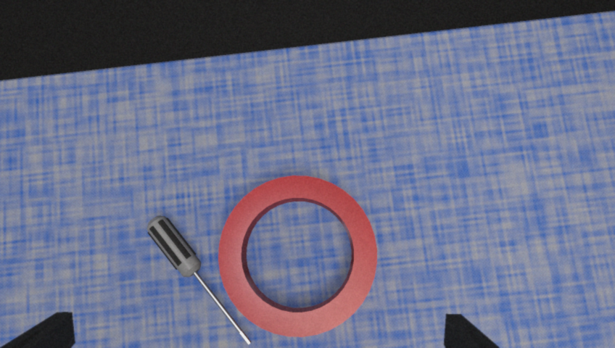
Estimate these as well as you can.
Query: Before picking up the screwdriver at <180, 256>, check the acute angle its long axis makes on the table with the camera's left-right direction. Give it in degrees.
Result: 50 deg
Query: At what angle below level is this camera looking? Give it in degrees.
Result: 80 deg
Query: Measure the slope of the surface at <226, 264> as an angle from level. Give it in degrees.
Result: 0 deg
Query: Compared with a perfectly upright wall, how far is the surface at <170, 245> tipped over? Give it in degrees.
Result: 83 deg
